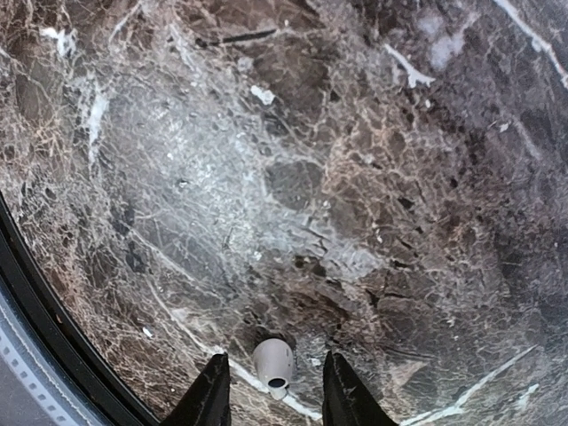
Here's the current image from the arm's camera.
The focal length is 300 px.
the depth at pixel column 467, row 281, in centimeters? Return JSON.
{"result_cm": 9.0}
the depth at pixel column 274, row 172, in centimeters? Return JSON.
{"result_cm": 9.3}
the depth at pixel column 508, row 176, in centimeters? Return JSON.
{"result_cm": 8.0}
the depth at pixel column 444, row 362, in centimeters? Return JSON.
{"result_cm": 9.8}
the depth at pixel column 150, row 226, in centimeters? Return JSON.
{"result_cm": 10.4}
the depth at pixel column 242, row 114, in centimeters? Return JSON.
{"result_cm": 9.0}
